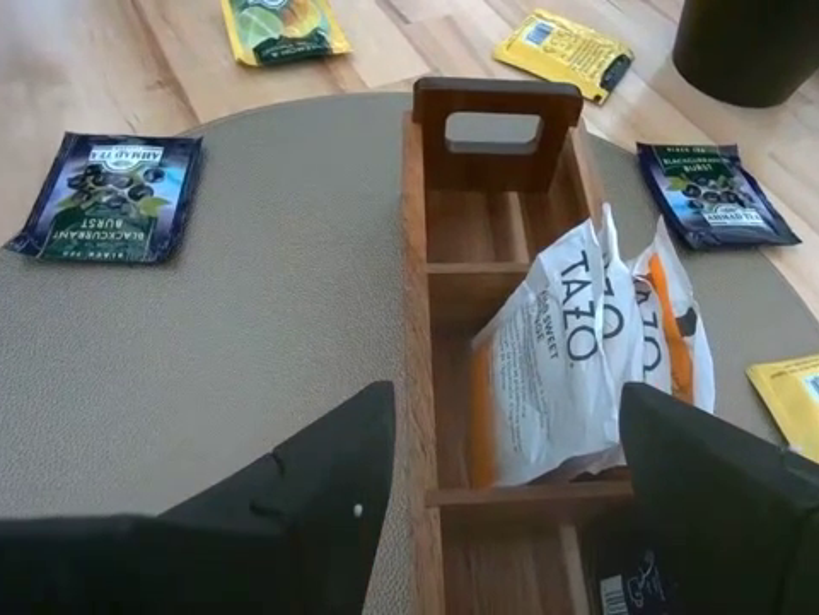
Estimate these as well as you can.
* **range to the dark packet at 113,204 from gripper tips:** 0.223 meters
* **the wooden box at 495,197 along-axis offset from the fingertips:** 0.172 meters
